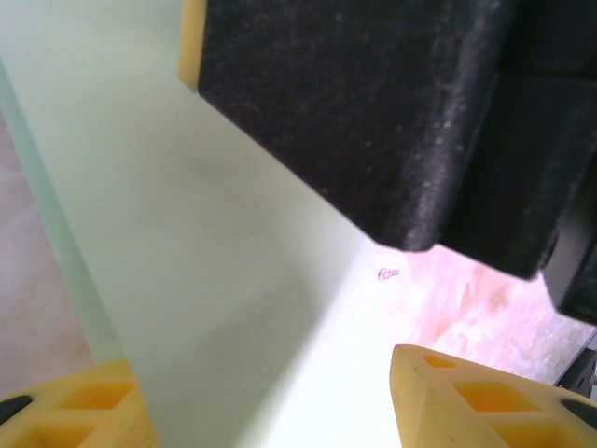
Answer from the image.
Operator: Of the surface at [531, 321] and the surface at [89, 204], which one is farther from the camera?
A) the surface at [531, 321] B) the surface at [89, 204]
Robot: A
Operator: Tell me: the surface at [96, 304] or the surface at [252, 200], which is nearer the camera?
A) the surface at [96, 304] B) the surface at [252, 200]
Robot: A
Operator: Which is nearest the camera out of the surface at [370, 413] and the surface at [110, 125]?
A) the surface at [110, 125] B) the surface at [370, 413]
Robot: A
Operator: Looking at this photo, what's the depth of the surface at [159, 299]?
A) 0.149 m B) 0.097 m
Robot: B
Operator: Estimate the real-world distance between the surface at [89, 204] and the surface at [370, 413].
A) 0.693 m B) 1.492 m C) 0.150 m D) 0.322 m
Robot: C
